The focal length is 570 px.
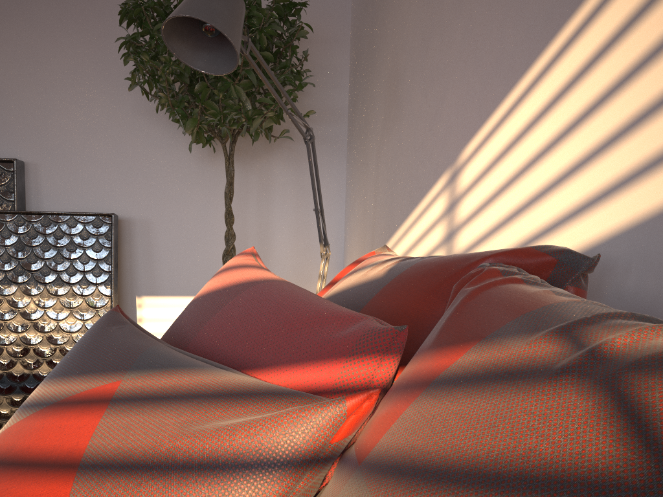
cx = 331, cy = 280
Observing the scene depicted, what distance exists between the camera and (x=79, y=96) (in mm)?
2618

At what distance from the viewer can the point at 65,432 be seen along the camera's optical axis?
24.8 inches

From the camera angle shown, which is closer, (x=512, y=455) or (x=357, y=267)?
(x=512, y=455)

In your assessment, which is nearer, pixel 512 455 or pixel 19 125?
pixel 512 455

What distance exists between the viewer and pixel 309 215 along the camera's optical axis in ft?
9.33

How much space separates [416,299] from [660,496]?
1.80ft

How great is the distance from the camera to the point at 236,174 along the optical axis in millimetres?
2766

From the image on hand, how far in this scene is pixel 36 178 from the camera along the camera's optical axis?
2637 mm

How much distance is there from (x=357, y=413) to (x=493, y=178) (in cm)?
77

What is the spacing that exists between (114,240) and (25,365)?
0.66m

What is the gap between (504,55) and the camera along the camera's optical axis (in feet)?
3.64

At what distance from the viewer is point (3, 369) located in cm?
249

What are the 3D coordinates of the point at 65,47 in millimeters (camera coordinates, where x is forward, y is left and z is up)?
(2583, 1200, 1048)

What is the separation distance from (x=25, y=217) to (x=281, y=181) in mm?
1152

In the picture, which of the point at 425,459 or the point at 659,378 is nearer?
the point at 659,378

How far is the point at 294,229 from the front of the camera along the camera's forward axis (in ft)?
9.32

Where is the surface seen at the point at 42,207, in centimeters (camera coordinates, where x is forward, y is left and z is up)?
(266, 134, 34)

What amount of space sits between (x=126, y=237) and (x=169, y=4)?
3.46 feet

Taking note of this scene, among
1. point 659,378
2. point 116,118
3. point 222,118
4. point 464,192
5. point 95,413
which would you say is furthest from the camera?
point 116,118

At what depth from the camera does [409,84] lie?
5.76 feet

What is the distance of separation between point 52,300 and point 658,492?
8.65 feet

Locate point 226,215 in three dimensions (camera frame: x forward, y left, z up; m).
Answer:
(2.42, 0.44, 0.27)

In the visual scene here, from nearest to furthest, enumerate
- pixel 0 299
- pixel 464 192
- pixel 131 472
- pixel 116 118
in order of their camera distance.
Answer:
pixel 131 472, pixel 464 192, pixel 0 299, pixel 116 118
